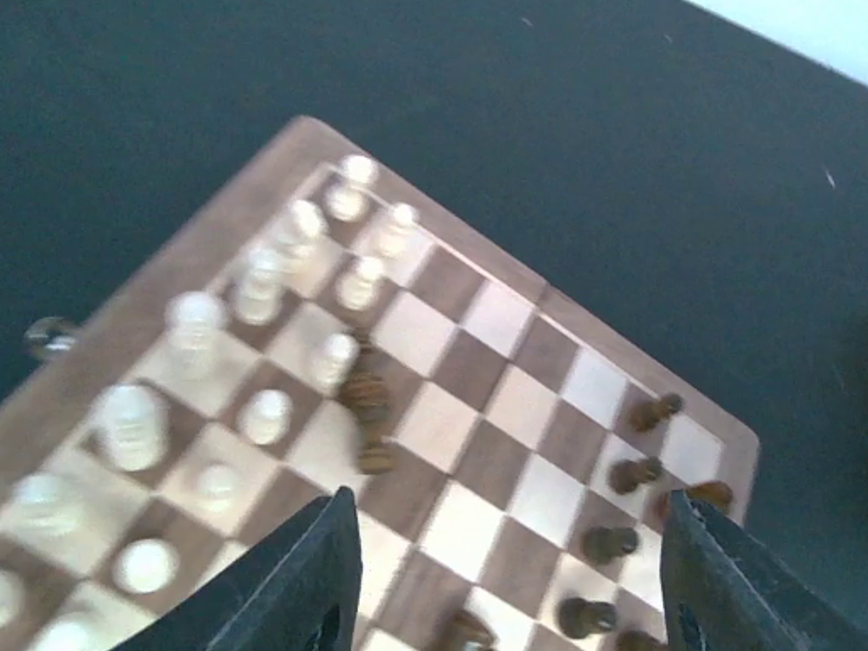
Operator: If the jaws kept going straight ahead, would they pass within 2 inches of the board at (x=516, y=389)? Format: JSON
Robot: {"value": false}
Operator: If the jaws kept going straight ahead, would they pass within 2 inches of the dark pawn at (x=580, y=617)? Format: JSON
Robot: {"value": false}
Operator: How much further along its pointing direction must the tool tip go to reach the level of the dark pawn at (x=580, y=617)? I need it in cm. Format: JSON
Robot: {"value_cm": 10.6}
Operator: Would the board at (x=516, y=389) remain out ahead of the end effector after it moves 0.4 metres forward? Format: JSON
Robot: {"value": false}
